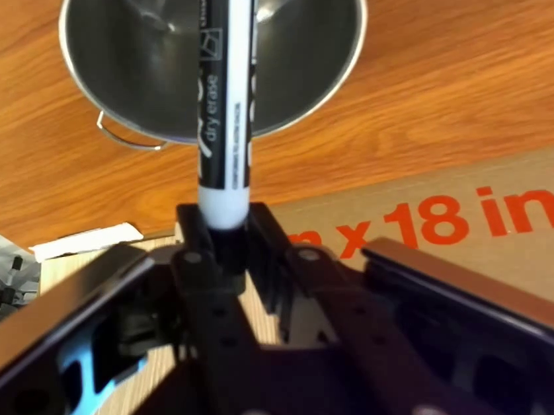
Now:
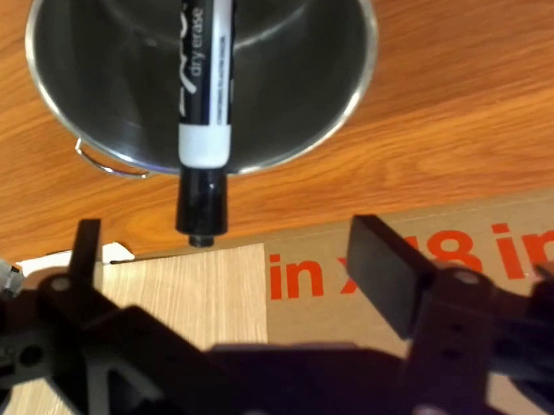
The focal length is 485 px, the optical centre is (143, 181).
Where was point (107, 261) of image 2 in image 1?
[117, 242]
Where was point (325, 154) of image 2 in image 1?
[321, 127]
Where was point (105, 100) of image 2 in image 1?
[123, 78]
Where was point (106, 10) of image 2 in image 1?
out of view
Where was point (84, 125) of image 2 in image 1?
[107, 100]
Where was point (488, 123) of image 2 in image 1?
[469, 92]
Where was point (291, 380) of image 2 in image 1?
on the gripper
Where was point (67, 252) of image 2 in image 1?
[79, 234]
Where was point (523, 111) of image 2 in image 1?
[499, 79]
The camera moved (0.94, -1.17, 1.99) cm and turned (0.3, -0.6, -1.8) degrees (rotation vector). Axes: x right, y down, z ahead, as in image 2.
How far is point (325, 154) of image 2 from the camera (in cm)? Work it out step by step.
Match in image 1: (321, 127)
Lens distortion: small
Without the rotation = (321, 127) rotated by (-0.3, 0.6, 1.8) degrees = (328, 135)
Shift in y = 135 - 154 = -19 px
Pixels from centre = 135 - 181 = -46 px
Depth = (focal length * move down - pixels from centre * move ahead) / shift = (485 * (-1.17) - (-46) * 1.99) / (-19) = (-567.45 - (-91.54)) / (-19) = -475.91 / (-19) = 25.0 cm
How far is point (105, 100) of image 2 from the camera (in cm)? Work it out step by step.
Match in image 1: (123, 78)
Lens distortion: small
Without the rotation = (123, 78) rotated by (-0.3, 0.6, 1.8) degrees = (131, 80)
Shift in x = 131 - 105 = 26 px
Pixels from centre = 131 - 143 = -12 px
Depth = (focal length * move right - pixels from centre * move ahead) / shift = (485 * 0.94 - (-12) * 1.99) / 26 = (455.9 - (-23.88)) / 26 = 479.78 / 26 = 18.5 cm
